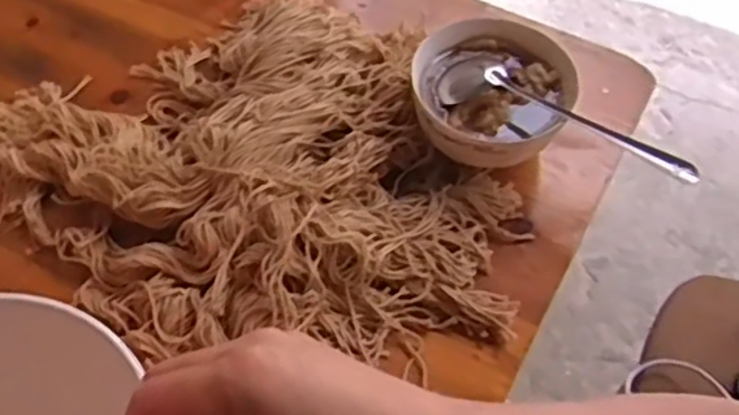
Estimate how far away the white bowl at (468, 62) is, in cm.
53.4
